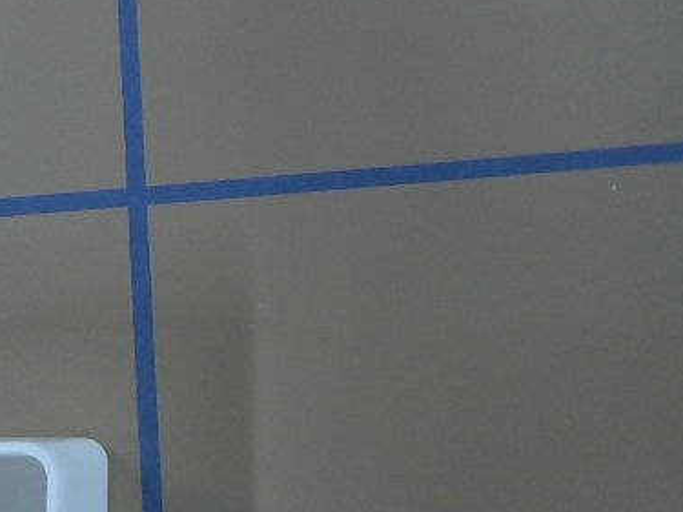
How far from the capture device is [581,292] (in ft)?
1.40

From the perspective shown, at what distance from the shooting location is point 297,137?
0.44 meters

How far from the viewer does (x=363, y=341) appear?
16.75 inches

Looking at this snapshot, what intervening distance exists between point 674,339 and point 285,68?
23.7cm

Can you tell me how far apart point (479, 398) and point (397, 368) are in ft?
0.14

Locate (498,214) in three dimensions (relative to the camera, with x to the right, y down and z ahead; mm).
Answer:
(79, -21, 431)

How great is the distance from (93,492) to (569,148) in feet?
0.94

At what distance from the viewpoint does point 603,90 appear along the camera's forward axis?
1.433 ft

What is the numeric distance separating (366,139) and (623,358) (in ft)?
0.54

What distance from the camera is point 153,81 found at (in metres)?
0.44

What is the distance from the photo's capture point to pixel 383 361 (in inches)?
16.71

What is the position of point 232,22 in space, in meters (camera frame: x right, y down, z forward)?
(-0.058, -0.124, 0.442)

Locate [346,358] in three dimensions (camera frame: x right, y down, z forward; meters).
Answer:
(0.003, 0.051, 0.425)

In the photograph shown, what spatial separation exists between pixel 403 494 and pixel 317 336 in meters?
0.09

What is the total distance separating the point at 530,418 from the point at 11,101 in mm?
313

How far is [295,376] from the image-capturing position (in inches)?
16.70

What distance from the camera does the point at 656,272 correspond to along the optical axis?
16.84 inches

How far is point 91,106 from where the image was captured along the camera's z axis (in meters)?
0.44
